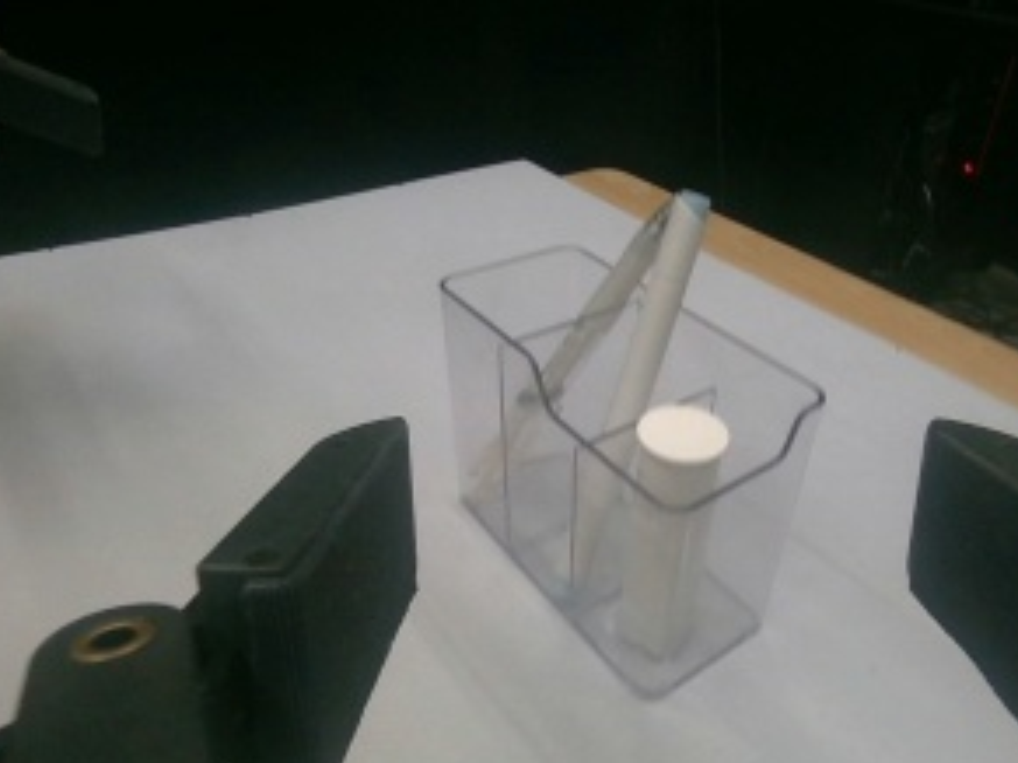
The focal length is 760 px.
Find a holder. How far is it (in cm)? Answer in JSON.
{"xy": [645, 544], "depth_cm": 21.3}
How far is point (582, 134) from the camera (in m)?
1.19
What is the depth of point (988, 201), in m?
1.84
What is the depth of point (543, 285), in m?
0.30
